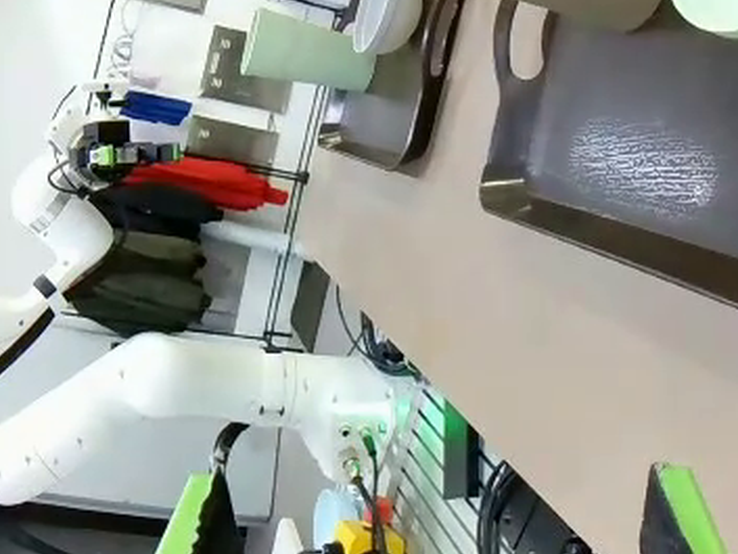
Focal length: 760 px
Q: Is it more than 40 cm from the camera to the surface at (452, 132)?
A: Yes
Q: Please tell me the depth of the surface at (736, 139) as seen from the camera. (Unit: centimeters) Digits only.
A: 33.3
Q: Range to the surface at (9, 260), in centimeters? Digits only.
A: 419.1
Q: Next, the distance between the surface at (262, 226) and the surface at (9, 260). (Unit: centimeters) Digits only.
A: 155.4
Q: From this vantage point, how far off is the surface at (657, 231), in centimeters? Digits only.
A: 38.4
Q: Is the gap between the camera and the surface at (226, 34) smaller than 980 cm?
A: Yes
